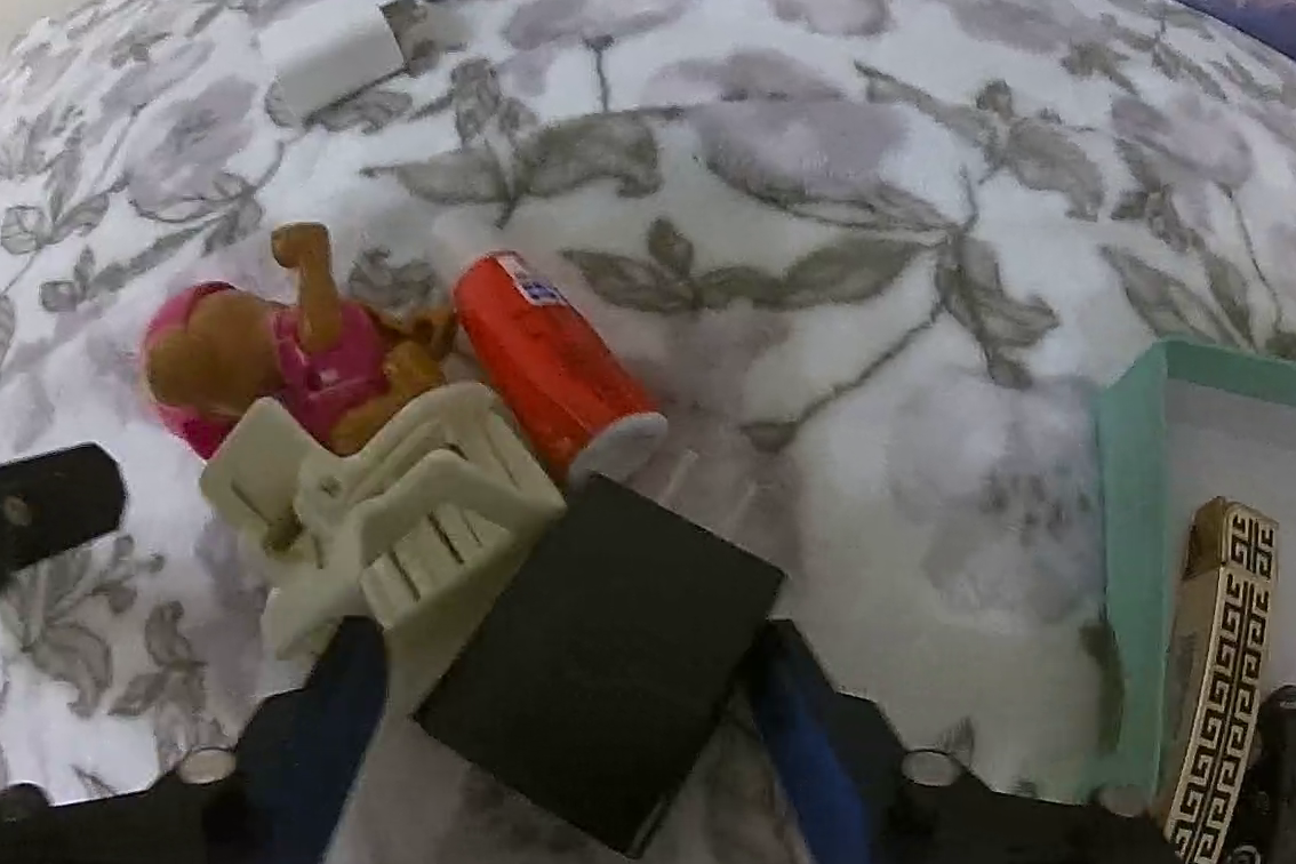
1. Does the black square plastic charger block fit in 3 in of space side to side? Format: JSON
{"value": true}
2. Depth to the black square plastic charger block, please. I need it in inches. Format: JSON
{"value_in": 3.9}
